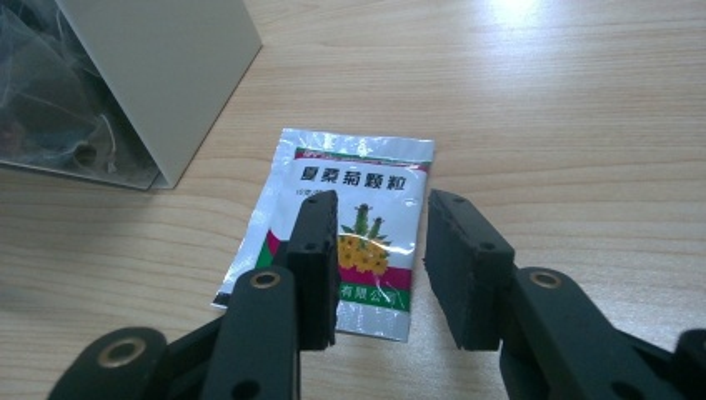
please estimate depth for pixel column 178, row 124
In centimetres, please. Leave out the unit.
18.3
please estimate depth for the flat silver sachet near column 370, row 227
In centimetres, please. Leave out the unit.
13.5
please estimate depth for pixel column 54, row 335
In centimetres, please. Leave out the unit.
14.9
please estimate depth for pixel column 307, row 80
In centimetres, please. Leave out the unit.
21.1
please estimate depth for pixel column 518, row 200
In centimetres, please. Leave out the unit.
13.6
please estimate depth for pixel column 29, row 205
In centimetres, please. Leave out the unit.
20.5
